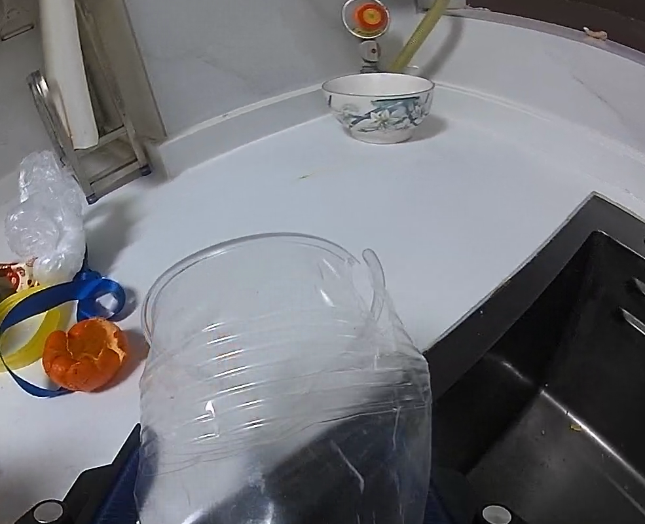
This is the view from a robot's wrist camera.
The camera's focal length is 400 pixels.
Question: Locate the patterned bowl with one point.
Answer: <378, 105>

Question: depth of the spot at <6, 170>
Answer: Approx. 472mm

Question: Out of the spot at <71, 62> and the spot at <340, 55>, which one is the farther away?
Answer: The spot at <340, 55>

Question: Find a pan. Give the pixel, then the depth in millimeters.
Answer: I can't tell, because I don't see any pan.

